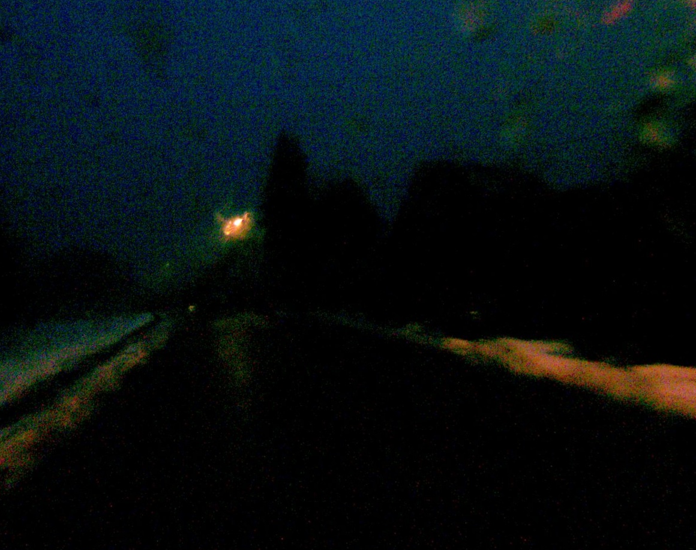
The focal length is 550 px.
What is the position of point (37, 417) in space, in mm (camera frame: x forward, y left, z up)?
(6674, 4265, -1932)

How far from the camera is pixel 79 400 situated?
24.2ft

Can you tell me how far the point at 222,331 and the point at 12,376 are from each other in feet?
40.6

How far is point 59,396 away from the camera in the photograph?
7.99 m

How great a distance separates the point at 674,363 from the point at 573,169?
33.6ft

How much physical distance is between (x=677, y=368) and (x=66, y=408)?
1093 cm

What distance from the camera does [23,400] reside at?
7.61 meters

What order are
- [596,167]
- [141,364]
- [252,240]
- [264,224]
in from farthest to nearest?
1. [252,240]
2. [264,224]
3. [141,364]
4. [596,167]

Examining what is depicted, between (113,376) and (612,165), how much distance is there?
937 cm

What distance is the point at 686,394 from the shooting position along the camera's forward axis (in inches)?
331

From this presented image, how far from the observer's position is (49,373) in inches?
361

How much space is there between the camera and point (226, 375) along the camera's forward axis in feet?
33.8

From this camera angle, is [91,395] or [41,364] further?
[41,364]

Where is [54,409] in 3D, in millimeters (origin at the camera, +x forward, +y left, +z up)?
(7051, 4228, -1918)

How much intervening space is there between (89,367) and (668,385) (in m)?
10.3

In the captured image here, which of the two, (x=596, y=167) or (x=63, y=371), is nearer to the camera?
(x=596, y=167)

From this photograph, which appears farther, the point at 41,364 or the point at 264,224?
the point at 264,224

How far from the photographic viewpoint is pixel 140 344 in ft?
49.1

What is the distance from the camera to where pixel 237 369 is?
1138 centimetres

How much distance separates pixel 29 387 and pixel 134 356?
3.94m

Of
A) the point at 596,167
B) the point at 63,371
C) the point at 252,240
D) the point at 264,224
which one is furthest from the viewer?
the point at 252,240

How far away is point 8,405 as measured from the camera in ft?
23.4

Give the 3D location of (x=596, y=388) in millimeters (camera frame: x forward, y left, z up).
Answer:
(8794, -3433, -1683)
